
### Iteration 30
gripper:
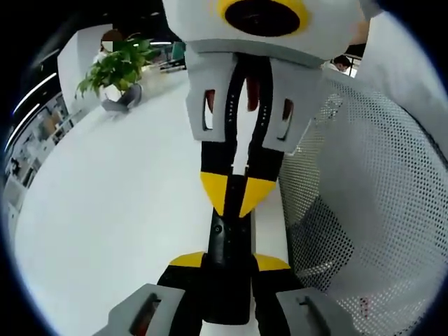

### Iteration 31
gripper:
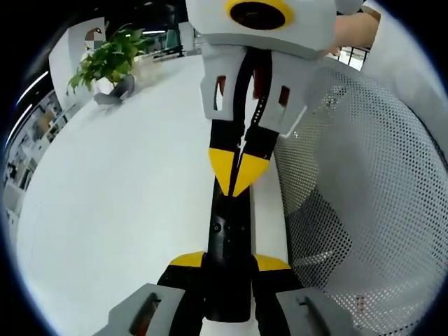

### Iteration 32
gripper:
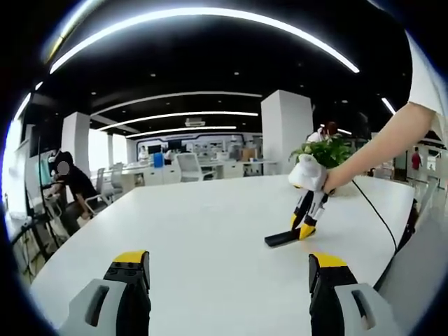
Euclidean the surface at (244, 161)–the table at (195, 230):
2620 millimeters
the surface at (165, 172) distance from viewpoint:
2486 millimeters
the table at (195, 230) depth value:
416 millimeters
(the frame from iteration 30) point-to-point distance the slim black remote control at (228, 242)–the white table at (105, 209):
178 millimeters
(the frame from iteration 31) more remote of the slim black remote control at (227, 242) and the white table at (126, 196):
the white table
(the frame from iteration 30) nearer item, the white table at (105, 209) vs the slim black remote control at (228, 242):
the slim black remote control
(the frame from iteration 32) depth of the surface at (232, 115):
5024 millimeters
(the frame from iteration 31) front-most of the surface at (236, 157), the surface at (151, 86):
the surface at (236, 157)
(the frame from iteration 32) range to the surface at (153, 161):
3166 millimeters
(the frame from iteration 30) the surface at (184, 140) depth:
243 millimeters
